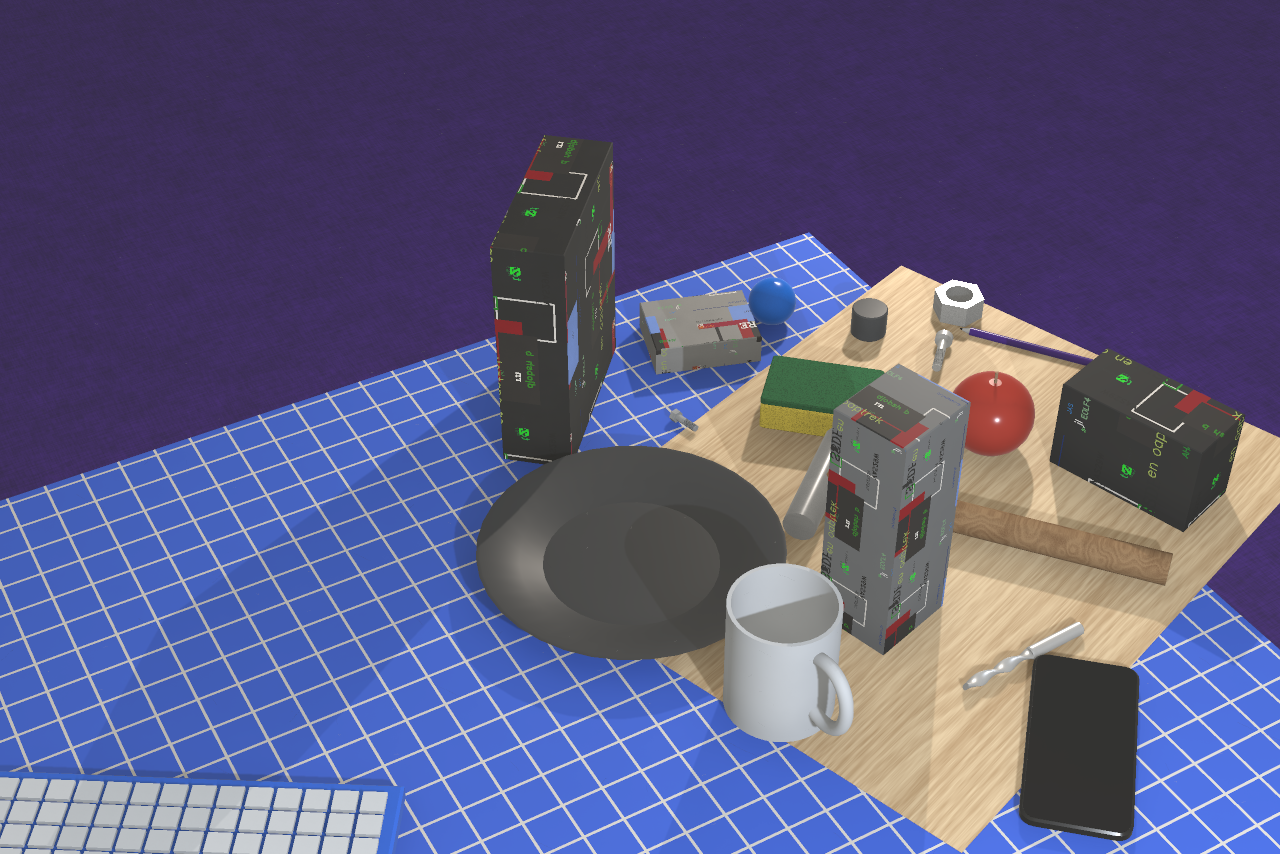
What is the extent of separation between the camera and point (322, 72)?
364.4cm

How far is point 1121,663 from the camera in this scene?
53.72 inches

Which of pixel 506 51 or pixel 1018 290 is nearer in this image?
pixel 1018 290

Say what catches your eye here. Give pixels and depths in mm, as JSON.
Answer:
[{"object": "hammer", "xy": [994, 530], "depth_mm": 1445}]

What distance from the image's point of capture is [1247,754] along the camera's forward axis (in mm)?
1300

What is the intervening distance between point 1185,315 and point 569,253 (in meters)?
1.86

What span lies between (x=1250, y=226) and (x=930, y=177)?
0.55 m

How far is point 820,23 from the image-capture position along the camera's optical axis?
149.16 inches

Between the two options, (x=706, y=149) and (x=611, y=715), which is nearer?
(x=611, y=715)

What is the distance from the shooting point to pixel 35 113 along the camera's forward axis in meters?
3.53

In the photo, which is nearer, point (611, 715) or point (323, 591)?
point (611, 715)

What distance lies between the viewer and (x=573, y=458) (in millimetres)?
1510

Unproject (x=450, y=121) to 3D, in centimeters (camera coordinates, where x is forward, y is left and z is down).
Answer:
(350.2, 34.9, -56.3)

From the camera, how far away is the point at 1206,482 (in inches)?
57.34

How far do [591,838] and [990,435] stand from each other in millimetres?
479

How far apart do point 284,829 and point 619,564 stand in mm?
337

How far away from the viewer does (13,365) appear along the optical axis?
2.94 metres

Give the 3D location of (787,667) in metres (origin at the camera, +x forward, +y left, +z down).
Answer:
(1.261, -0.098, 0.160)
